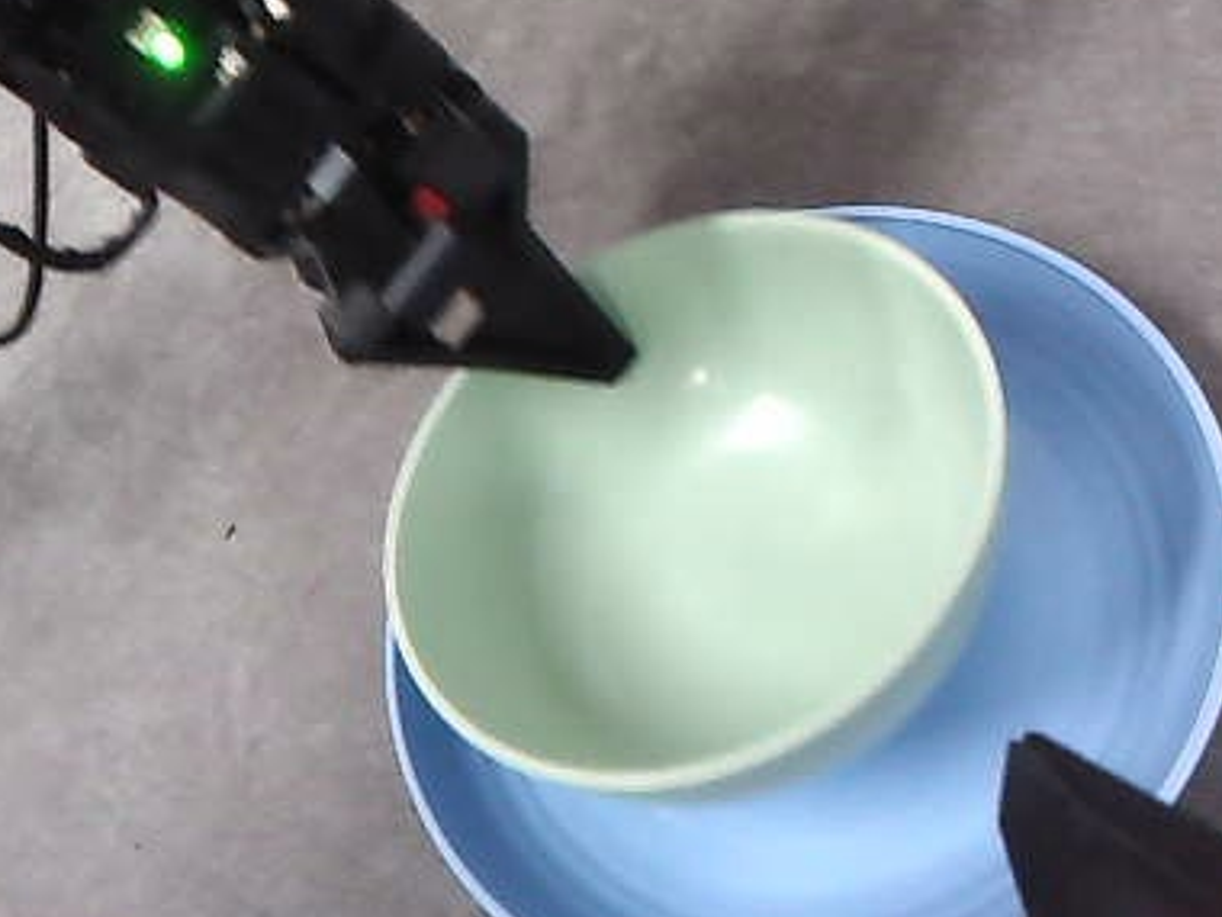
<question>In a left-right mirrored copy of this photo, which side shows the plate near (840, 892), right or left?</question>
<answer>left</answer>
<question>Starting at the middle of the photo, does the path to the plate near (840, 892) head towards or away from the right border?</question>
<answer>towards</answer>
